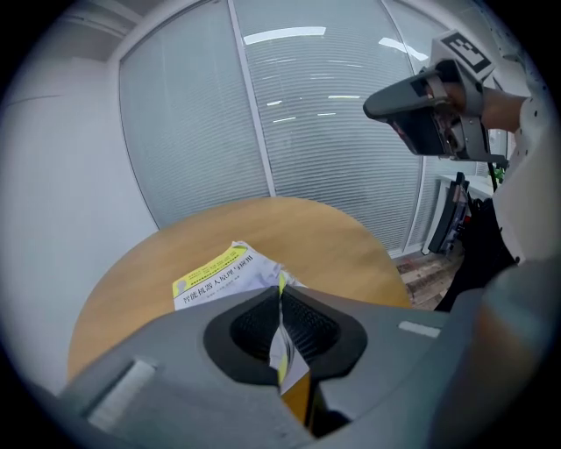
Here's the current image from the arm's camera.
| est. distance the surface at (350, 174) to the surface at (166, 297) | 94.8 cm |
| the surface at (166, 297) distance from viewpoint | 19.8 cm |
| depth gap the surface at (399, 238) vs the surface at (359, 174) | 19.5 cm |
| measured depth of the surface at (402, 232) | 88.4 cm |
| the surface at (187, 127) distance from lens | 61.1 cm |
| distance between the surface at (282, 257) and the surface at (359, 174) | 75.4 cm |
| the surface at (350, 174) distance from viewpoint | 72.0 cm |
